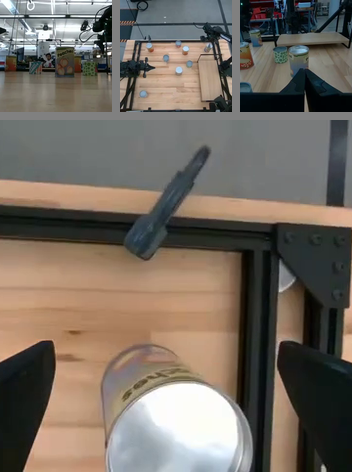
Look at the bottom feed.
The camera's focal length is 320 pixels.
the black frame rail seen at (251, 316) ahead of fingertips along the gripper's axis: 134 mm
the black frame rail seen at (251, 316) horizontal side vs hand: Right
